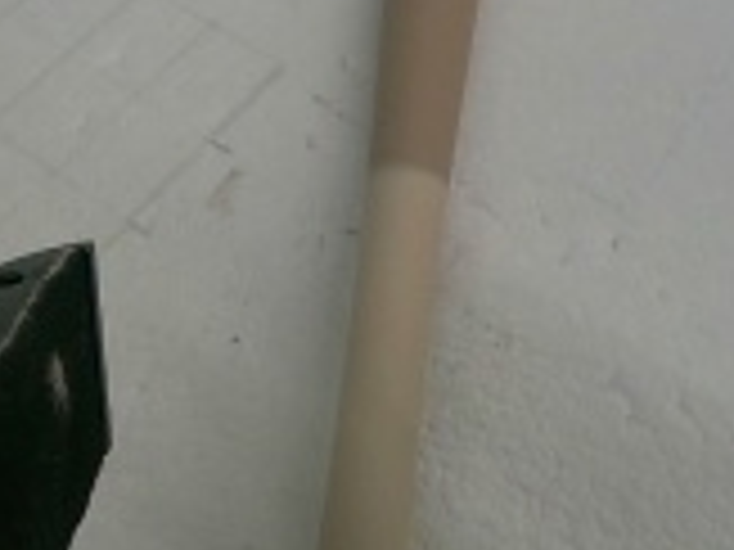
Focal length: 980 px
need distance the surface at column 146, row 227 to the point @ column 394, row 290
Roughly 4.9 centimeters in a straight line.
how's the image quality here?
It's blurry and low-res, with dim, flat lighting.
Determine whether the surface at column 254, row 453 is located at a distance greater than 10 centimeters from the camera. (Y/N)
Y
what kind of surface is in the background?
a scuffed, whitish-grey surface
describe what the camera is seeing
A tan, rod-like piece with a browner upper section runs down the frame against a marked off-white surface, with a dark gripper part at the left edge.
